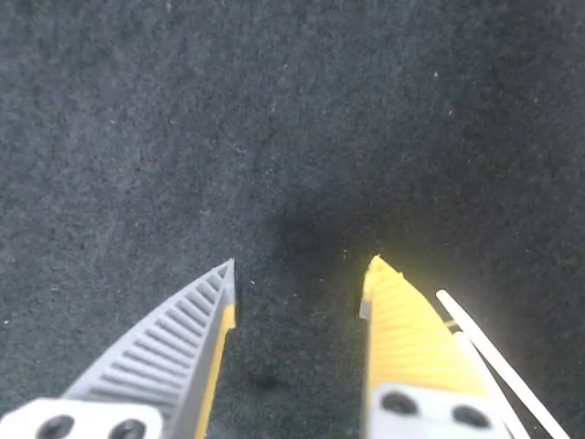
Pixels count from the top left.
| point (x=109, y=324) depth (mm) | 152 |
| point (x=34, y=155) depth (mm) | 131 |
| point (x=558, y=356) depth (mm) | 167 |
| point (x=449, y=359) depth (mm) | 95 |
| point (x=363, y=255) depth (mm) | 149 |
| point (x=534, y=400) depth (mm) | 172 |
